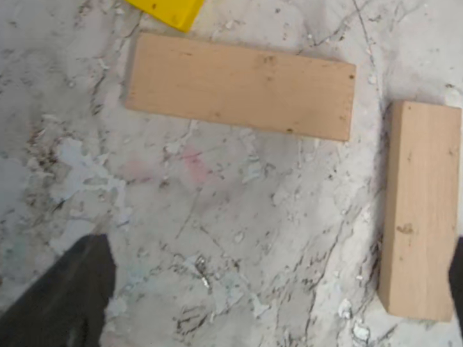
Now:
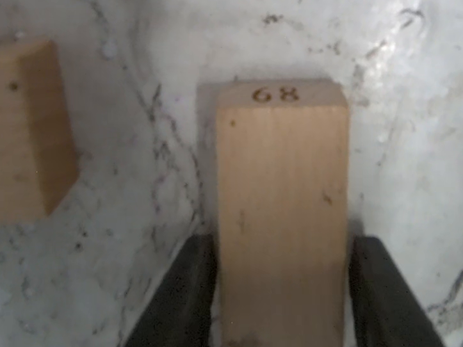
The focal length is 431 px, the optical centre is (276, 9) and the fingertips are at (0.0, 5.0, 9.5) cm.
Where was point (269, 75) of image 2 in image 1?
[440, 104]
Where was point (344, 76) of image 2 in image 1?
out of view
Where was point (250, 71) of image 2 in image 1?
[433, 103]
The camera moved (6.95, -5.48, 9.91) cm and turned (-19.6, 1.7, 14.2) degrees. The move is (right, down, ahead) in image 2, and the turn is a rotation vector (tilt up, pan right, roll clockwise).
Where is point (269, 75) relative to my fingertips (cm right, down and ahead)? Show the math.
Same point in image 1: (440, 104)
Lens distortion: small
With the camera's turn undone = (440, 104) rotated by (19.6, -1.7, -14.2) degrees = (425, -85)
Parallax in y = -85 - 75 = -160 px
Pixels from centre = -85 - 9 = -94 px
Depth = (focal length · move down - pixels from centre · move ahead) / parallax = (431 · (-5.48) - (-94) · 9.91) / (-160) = (-2361.88 - (-931.54)) / (-160) = -1430.34 / (-160) = 8.9 cm
Right of the camera = (x - centre x) · depth / focal length = (269 - 276) · 8.9 / 431 = -0.1 cm
Down from the camera = (y - centre y) · depth / focal length = (75 - 9) · 8.9 / 431 = 1.4 cm
From the fingertips = (right, down, depth) - fingertips = (-0.1, 1.4, 8.9) - (0.0, 5.0, 9.5) = (-0.1, -3.6, -0.6) cm
Between the fingers? no
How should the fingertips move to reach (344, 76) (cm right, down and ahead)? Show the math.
Same point in image 1: out of view, so can't triangulate
Estimated depth ≈ 9.4 cm
Right of the camera = (x - centre x) · depth / focal length = (344 - 276) · 9.4 / 431 = 1.5 cm
Down from the camera = (y - centre y) · depth / focal length = (76 - 9) · 9.4 / 431 = 1.5 cm
From the fingertips = (right, down, depth) - fingertips = (1.5, 1.5, 9.4) - (0.0, 5.0, 9.5) = (1.5, -3.5, -0.1) cm
Between the fingers? no
